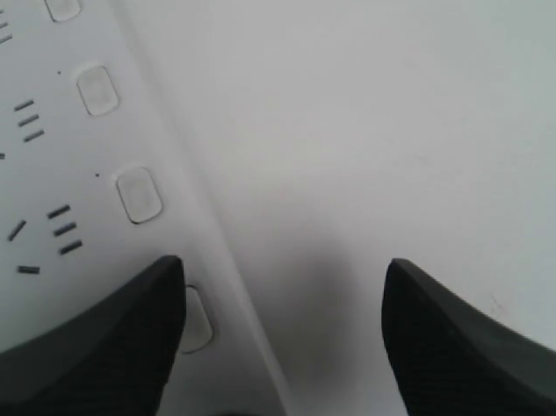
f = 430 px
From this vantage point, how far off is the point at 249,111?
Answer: ~165 millimeters.
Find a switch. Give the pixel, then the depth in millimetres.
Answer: 196,319, 130 millimeters
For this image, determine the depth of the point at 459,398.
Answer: ~77 millimeters.
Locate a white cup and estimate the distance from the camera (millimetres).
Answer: Not in view.
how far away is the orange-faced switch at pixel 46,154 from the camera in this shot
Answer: Not found.
